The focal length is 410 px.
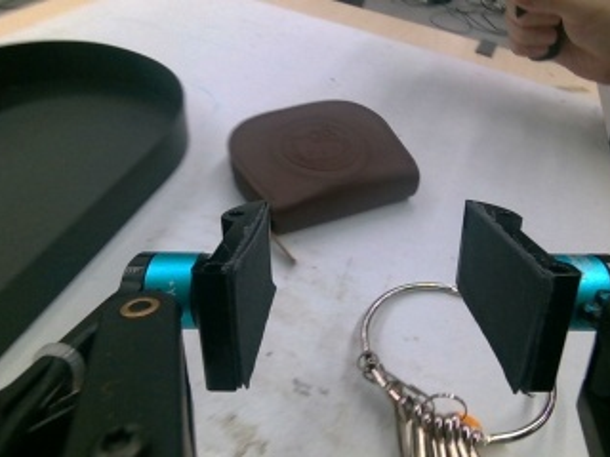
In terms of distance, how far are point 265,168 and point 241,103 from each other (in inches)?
4.50

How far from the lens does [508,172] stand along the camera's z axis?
298 mm

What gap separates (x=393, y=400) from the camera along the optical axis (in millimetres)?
173

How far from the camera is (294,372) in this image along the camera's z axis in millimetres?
182

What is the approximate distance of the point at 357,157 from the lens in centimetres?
24.5

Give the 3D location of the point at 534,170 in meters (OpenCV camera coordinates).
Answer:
(0.174, -0.044, 0.302)

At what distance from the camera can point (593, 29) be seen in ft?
0.92

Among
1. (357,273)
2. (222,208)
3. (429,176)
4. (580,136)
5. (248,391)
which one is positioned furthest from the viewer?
(580,136)

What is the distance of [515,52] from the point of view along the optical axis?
33.3cm

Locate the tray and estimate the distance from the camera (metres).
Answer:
[40, 179], 0.246 metres

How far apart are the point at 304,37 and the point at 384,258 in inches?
11.22

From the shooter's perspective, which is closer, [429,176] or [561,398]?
[561,398]

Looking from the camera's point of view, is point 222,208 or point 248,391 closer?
point 248,391

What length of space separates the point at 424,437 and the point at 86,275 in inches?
6.70

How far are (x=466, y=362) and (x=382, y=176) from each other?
0.11 metres

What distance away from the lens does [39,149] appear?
0.863 ft

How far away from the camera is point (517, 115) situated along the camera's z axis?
0.36m

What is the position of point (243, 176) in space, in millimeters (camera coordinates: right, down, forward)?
(-34, -29, 231)

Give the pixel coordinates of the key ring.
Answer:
[458, 379]
